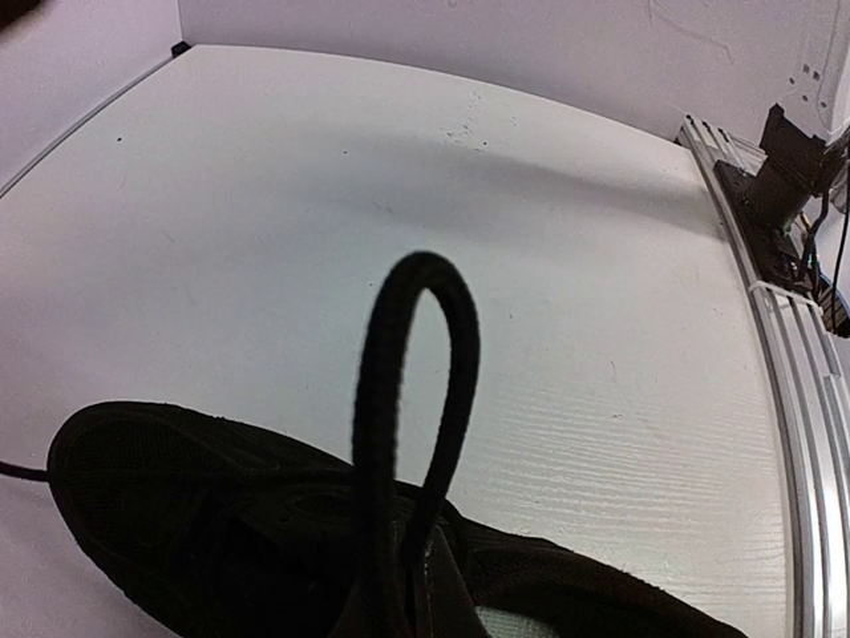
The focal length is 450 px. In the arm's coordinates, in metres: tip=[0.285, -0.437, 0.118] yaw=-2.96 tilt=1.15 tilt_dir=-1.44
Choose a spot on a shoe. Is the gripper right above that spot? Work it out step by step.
Shoe: pixel (234, 531)
Where the gripper would land: (389, 586)
Gap right in the picture: about -0.050 m
Gap up in the picture: about 0.004 m
Picture right, in the arm's axes = (cos(yaw), sin(yaw)) = (cos(-2.96), sin(-2.96)) = (-0.984, -0.181)
Picture up, in the arm's axes = (-sin(yaw), cos(yaw)) = (0.181, -0.984)
Move = gap right * picture right + gap up * picture up = -0.050 * (-0.984, -0.181) + 0.004 * (0.181, -0.984) = (0.050, 0.005) m
Target = tip + move = (0.285, -0.437) + (0.050, 0.005) = (0.335, -0.432) m
Distance to move = sqrt(0.050^2 + 0.005^2) = 0.050 m
Lined up (within 0.02 m)? 0.050 >= 0.02, so no
